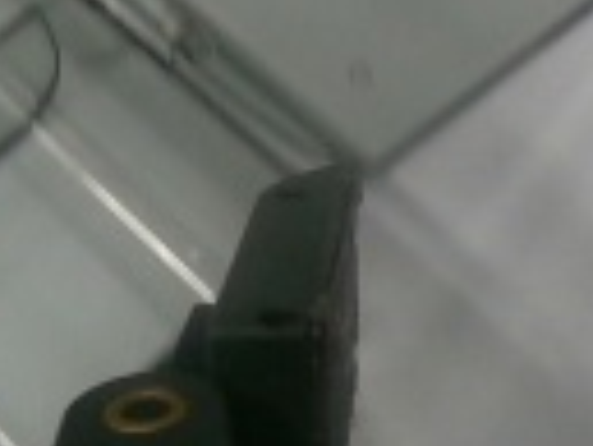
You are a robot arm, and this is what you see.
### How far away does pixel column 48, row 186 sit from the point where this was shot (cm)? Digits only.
17.3

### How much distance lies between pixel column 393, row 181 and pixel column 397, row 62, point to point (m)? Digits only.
0.024

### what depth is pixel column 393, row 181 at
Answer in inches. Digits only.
6.8

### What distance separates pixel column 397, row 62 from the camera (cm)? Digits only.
18.2

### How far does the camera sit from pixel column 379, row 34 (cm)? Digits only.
18.4

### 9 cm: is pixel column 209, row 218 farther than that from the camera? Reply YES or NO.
YES

